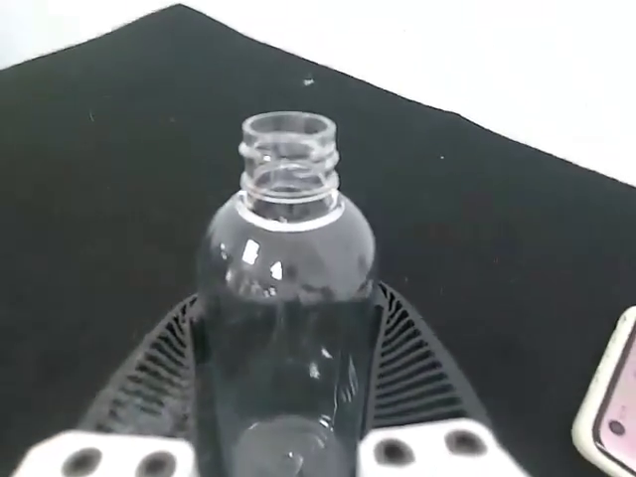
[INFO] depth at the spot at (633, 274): 20.4 centimeters.
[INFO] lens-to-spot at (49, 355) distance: 17.0 centimeters.
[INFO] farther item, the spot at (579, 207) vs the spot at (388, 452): The spot at (579, 207).
